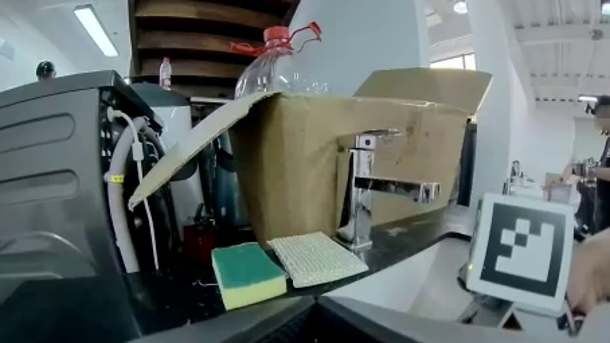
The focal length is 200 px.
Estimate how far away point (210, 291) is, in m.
0.19
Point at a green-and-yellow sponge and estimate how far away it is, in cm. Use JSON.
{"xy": [247, 273], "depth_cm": 18.9}
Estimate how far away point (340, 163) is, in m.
0.30
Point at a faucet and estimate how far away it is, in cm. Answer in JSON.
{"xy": [360, 201], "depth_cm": 28.8}
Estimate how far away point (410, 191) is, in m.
0.20
